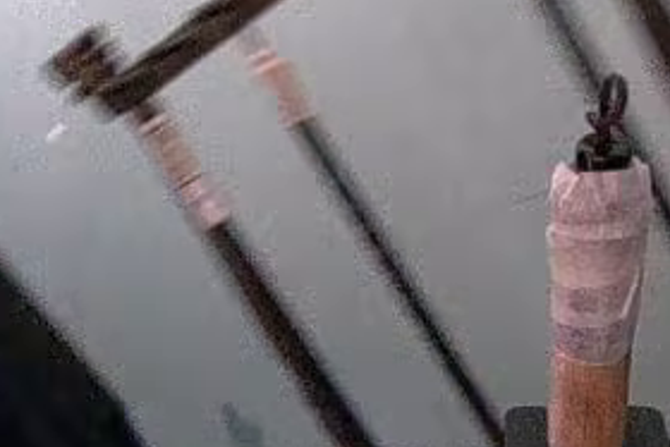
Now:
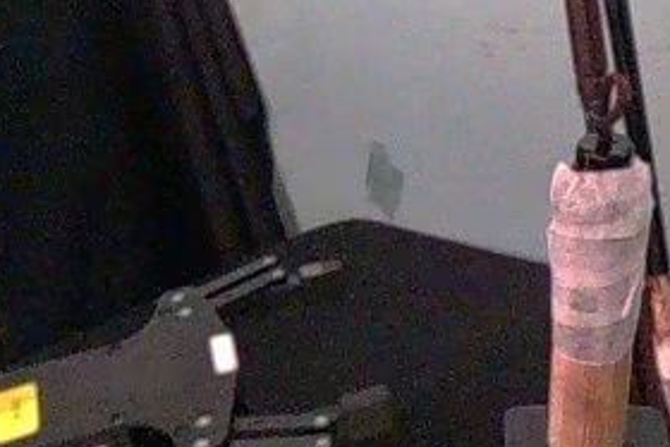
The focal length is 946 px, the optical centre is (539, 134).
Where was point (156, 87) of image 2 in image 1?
[3, 422]
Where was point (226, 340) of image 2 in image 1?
out of view
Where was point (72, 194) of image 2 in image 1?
out of view
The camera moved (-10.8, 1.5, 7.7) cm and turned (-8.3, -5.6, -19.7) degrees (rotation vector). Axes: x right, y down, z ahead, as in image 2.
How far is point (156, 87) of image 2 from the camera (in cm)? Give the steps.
Same point in image 1: (3, 422)
Lens distortion: too large to triangulate
Depth by eye ≈ 93.5 cm
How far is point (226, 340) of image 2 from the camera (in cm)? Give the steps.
Same point in image 1: out of view, so can't triangulate
Depth by eye ≈ 36.5 cm
